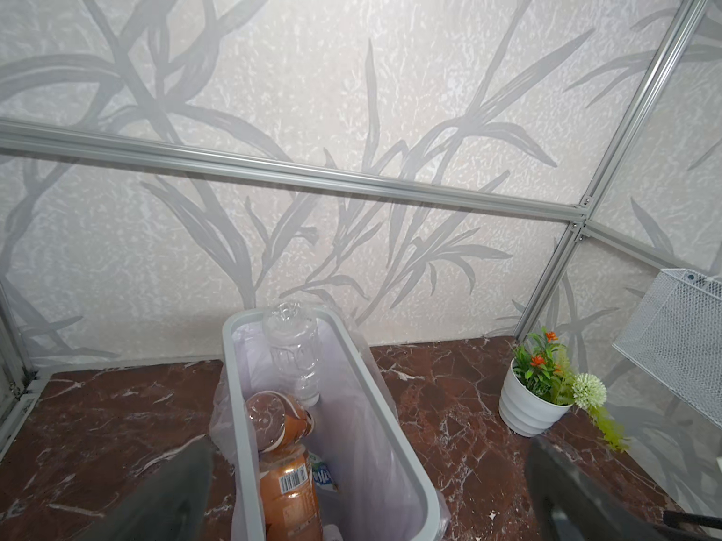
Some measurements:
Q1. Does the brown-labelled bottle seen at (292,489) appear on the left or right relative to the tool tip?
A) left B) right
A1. A

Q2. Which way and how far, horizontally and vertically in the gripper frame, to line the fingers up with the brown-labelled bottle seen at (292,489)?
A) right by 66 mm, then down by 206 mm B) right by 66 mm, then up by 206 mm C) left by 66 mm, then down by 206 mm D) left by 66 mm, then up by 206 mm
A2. C

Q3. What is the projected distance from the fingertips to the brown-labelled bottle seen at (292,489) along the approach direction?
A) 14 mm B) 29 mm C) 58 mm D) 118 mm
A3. D

